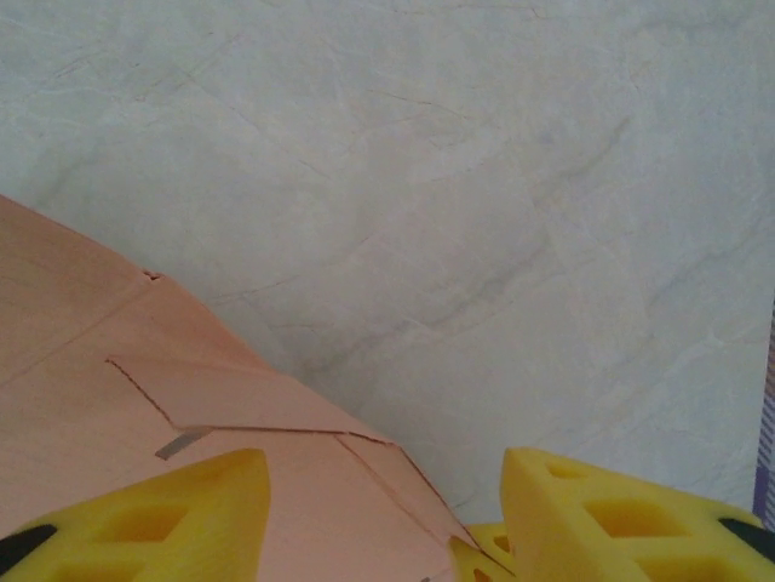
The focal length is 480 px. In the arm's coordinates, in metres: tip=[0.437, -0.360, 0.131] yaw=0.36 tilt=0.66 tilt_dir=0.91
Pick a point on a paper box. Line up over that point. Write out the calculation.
Paper box: pixel (127, 387)
Spot straight below the gripper: (235, 361)
Offset right in the image ~ -0.035 m
Offset up in the image ~ -0.006 m
Image right, in the arm's axes = (cos(yaw), sin(yaw)) = (cos(0.36), sin(0.36)) = (0.936, 0.352)
Image up, in the arm's axes = (-sin(yaw), cos(yaw)) = (-0.352, 0.936)
Move = offset right * image right + offset up * image up = -0.035 * (0.936, 0.352) + (-0.006) * (-0.352, 0.936) = (-0.031, -0.018) m
New position = tip + move = (0.437, -0.360) + (-0.031, -0.018) = (0.406, -0.378) m
Distance to move = sqrt((-0.031)**2 + (-0.018)**2) = 0.036 m
Lined up already (within 0.02 m)? 0.036 >= 0.02, so no
